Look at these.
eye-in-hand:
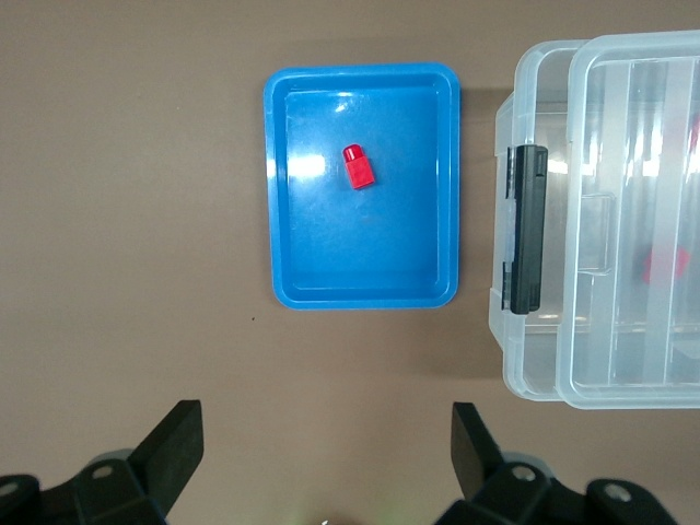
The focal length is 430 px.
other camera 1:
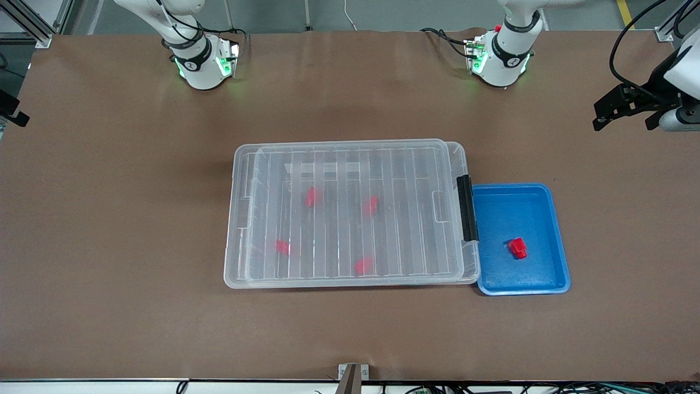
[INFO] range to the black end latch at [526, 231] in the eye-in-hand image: 17.3 inches
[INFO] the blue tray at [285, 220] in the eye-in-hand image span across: 10.5 inches
